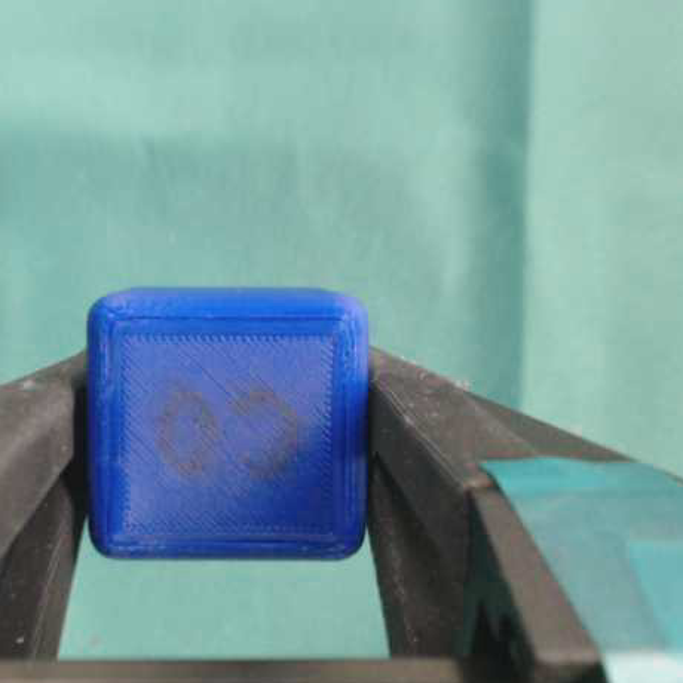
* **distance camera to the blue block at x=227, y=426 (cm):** 13.3
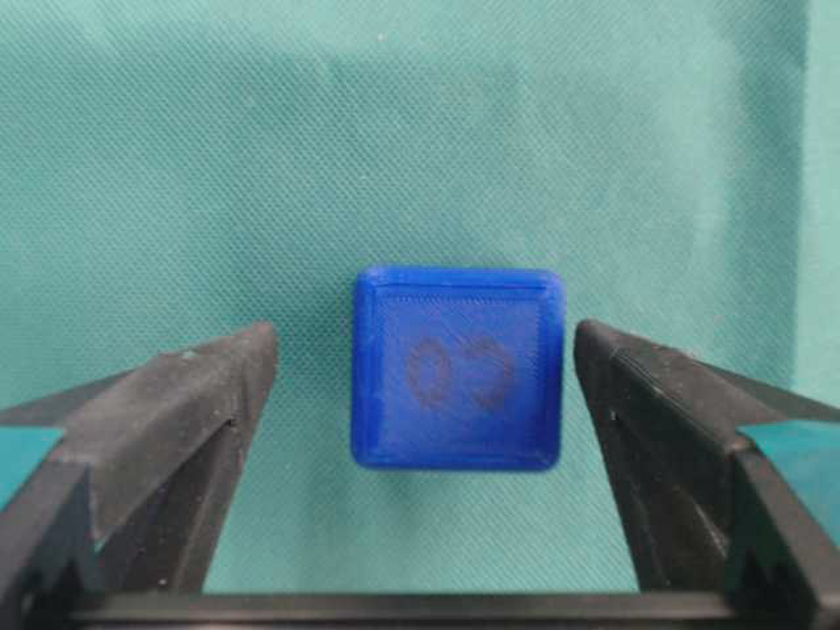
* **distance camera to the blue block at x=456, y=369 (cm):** 15.3
